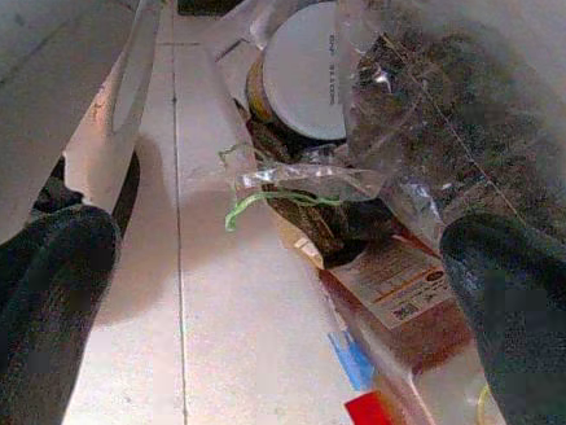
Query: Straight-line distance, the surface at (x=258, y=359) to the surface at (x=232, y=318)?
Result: Approx. 2.0 in
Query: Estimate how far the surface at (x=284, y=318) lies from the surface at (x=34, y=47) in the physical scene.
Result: Approx. 18.9 in
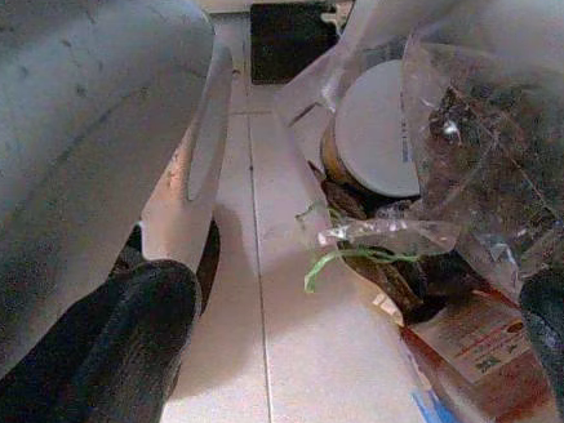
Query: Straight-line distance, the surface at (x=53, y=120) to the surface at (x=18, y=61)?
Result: Approx. 0.5 in
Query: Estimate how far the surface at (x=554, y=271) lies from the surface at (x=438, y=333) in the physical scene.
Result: Approx. 7.5 in
